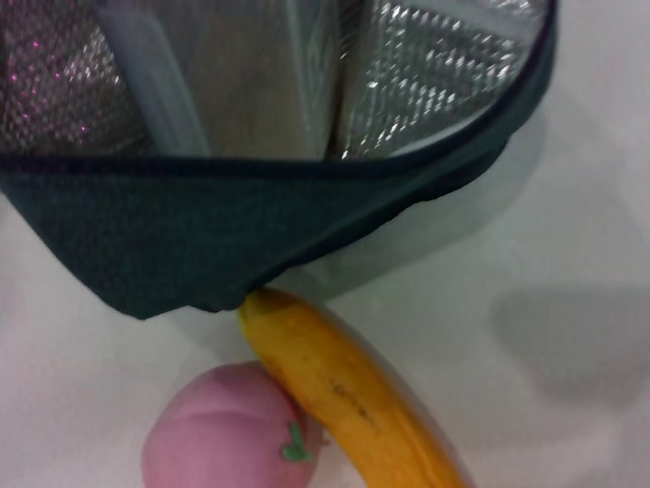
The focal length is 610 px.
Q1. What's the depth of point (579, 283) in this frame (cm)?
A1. 29.1 cm

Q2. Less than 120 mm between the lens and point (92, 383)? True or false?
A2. False

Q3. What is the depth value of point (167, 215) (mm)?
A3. 175 mm

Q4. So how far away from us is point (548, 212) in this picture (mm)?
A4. 303 mm

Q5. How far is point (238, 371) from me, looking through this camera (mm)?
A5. 255 mm

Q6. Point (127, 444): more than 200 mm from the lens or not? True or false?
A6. True

